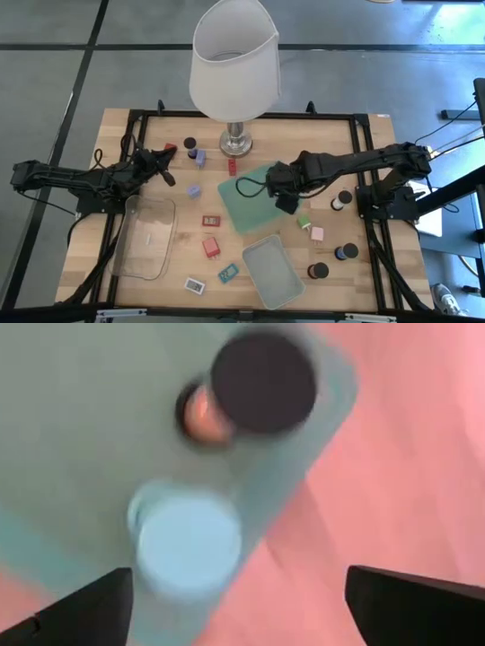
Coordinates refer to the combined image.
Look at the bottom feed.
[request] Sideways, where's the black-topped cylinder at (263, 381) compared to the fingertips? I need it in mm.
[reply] 12 millimetres to the right
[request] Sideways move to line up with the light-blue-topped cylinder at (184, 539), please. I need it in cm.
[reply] 2.1 centimetres to the left
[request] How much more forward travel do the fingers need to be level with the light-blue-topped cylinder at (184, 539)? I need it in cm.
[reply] 5.1 centimetres
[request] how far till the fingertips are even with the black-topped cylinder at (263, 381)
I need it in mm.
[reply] 70 millimetres
